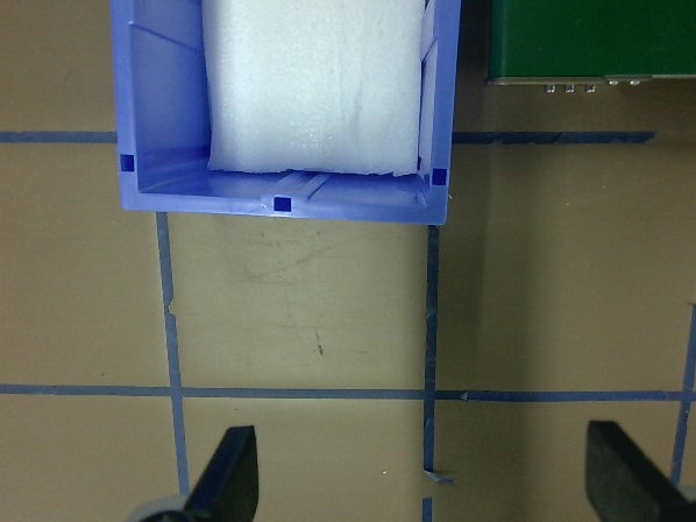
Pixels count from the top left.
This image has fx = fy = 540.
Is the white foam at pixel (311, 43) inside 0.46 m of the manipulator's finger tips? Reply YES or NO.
YES
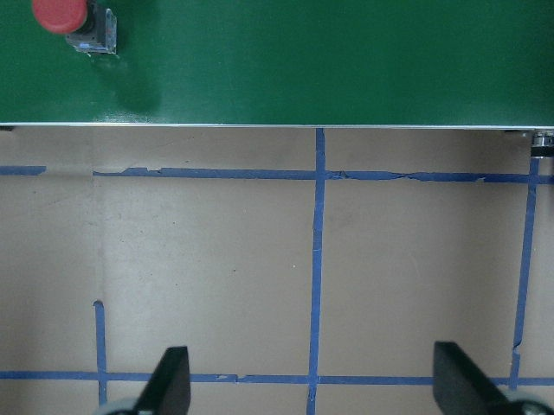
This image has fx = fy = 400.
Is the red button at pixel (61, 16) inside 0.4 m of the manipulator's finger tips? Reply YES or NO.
YES
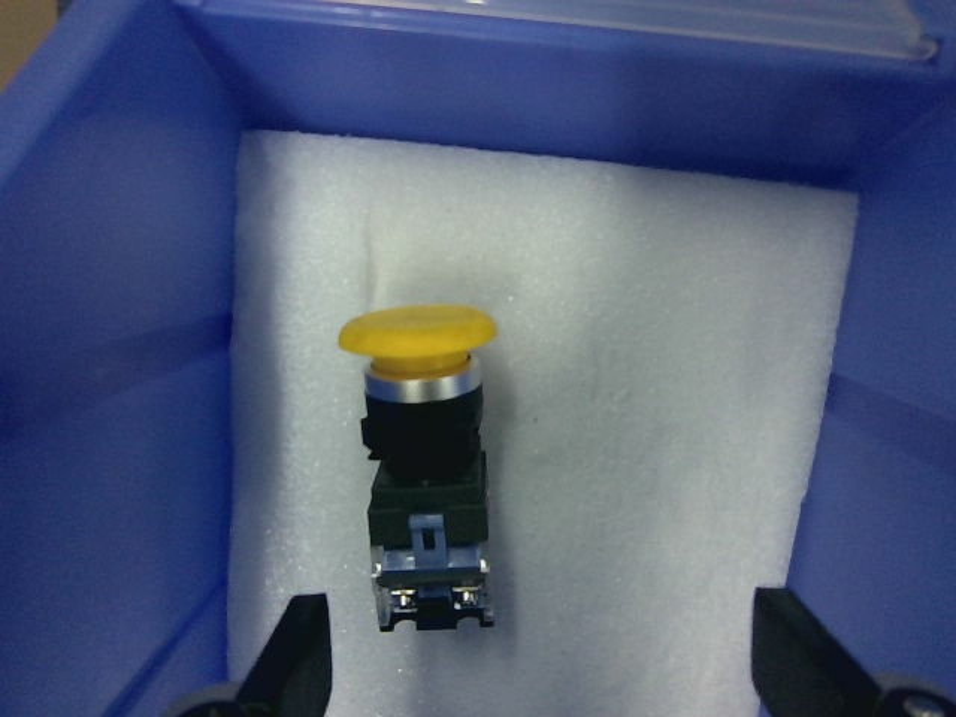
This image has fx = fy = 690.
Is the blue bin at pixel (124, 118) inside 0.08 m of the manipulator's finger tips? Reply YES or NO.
NO
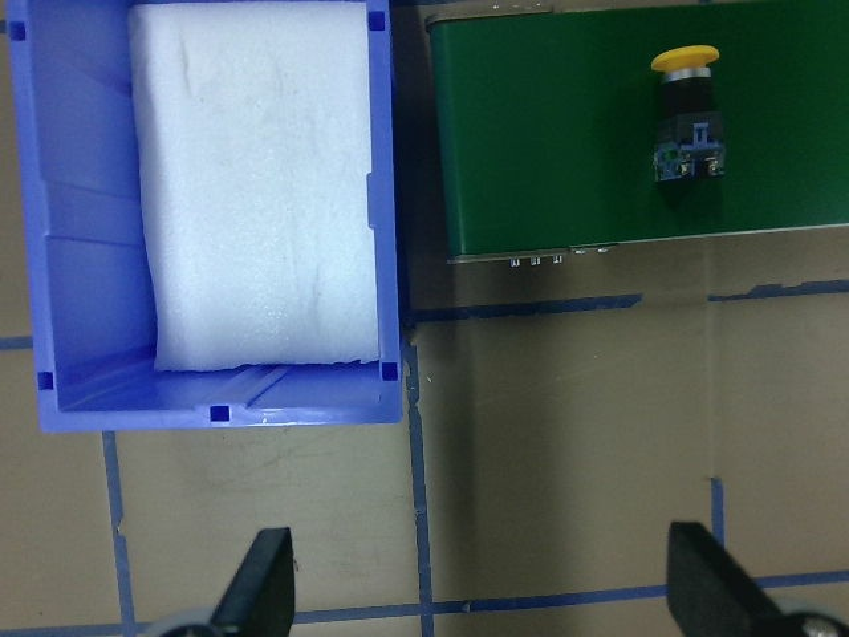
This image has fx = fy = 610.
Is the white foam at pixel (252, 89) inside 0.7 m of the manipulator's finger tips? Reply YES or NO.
YES
